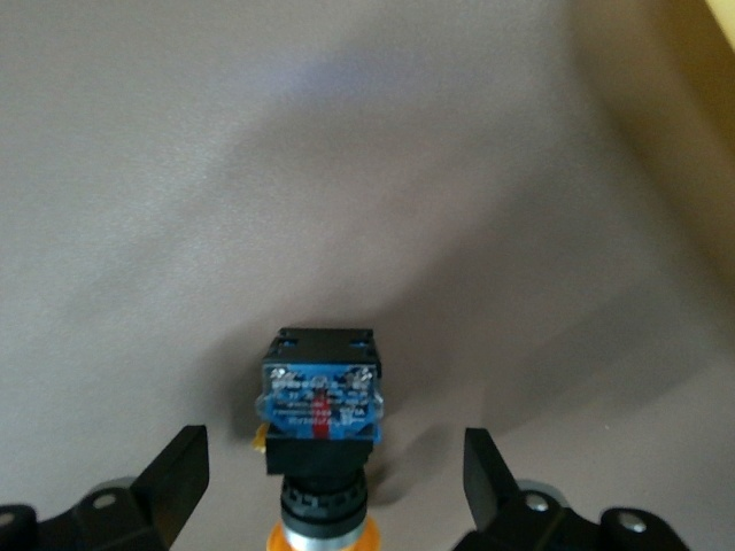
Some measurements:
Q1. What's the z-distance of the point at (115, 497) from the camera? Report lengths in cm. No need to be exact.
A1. Approx. 11 cm

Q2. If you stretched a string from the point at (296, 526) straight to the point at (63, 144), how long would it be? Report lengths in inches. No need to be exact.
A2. Approx. 5 in

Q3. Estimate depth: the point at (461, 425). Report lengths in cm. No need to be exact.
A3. Approx. 16 cm

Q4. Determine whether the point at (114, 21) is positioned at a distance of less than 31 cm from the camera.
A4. Yep

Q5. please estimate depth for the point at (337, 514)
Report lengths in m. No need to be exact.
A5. Approx. 0.13 m

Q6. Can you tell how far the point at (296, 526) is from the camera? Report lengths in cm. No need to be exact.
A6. Approx. 13 cm

